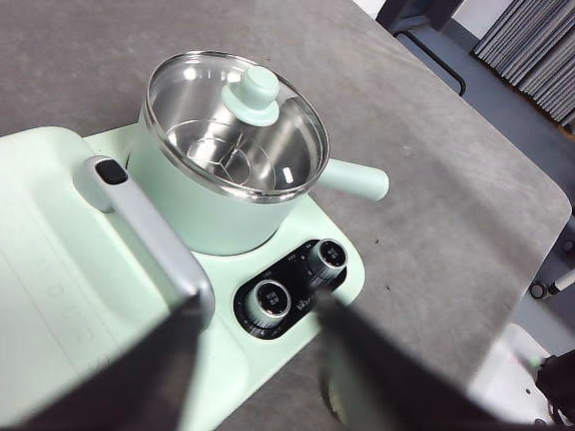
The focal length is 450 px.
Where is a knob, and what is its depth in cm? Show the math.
Pixel: (268, 300)
Edge pixels: (251, 320), (284, 287)
Apparent span = √((284 − 251)² + (320 − 287)²) = 47 px
Real span ≈ 3.7 cm
Distance from the camera = focal length × real span ÷ apparent span = 450 × 3.7 ÷ 47 = 35.4 cm
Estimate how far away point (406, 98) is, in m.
0.811
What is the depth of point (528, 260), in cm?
65.3
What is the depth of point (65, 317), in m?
0.279
